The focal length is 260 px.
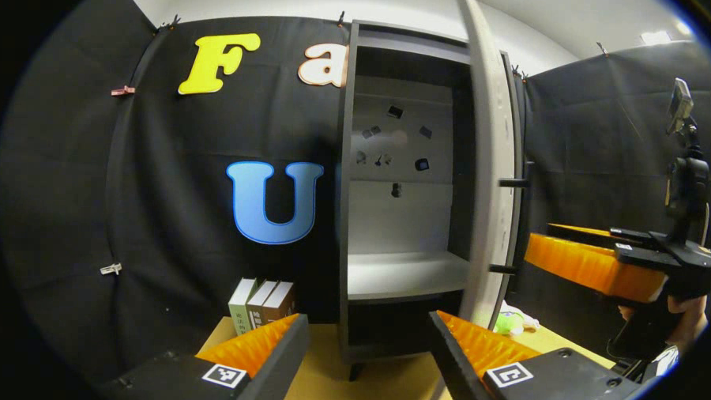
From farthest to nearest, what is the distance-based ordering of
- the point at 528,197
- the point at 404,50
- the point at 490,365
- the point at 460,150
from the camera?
the point at 528,197 → the point at 460,150 → the point at 404,50 → the point at 490,365

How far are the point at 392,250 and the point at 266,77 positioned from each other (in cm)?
83.3

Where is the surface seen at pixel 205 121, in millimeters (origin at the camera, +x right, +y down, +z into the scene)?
(-545, -318, 756)

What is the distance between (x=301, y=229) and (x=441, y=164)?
0.538m

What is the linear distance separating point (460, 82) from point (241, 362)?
2.765 ft

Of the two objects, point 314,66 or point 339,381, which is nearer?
point 339,381

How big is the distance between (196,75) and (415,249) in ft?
3.580

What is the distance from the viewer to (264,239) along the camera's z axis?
843 millimetres

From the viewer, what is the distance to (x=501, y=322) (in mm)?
618

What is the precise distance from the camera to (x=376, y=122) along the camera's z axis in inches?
29.38

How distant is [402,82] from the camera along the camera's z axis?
736mm

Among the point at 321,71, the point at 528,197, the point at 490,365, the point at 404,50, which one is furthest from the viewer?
the point at 528,197

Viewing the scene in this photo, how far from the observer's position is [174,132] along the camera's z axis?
0.722m

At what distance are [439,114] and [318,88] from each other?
454 millimetres

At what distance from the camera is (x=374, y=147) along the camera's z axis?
75.4 cm

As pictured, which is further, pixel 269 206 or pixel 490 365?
pixel 269 206

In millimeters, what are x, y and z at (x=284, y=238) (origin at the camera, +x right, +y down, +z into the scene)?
(-250, 154, 861)

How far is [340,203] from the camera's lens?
0.443m

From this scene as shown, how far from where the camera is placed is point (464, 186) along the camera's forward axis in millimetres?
709

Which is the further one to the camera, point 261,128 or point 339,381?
point 261,128

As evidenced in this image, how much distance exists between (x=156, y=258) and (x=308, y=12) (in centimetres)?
131.9

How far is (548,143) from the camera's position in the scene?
1.060 meters

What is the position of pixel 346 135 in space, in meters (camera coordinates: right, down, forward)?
(-0.017, -0.131, 0.440)
